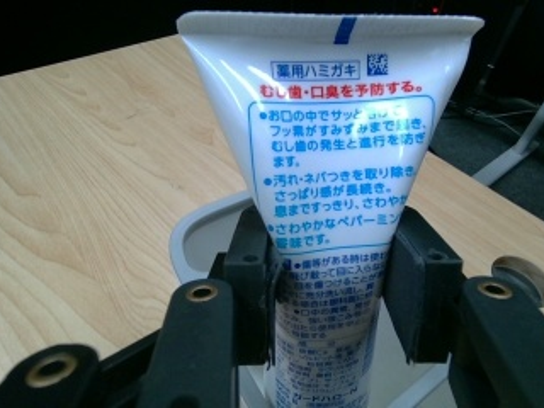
Prompt: From this vantage point, how far off is the pale grey holder at (201, 230)?
Response: roughly 178 mm

Prompt: Which lies at the greater depth: the round metal fitting at (524, 276) or the white toothpaste tube at (335, 128)?
Response: the round metal fitting

Prompt: Distance of the point at (218, 342) from the lens?
Response: roughly 57 mm

Prompt: Which is nearer to us in this shot, the point at (17, 213) or the point at (332, 179)?
Response: the point at (332, 179)

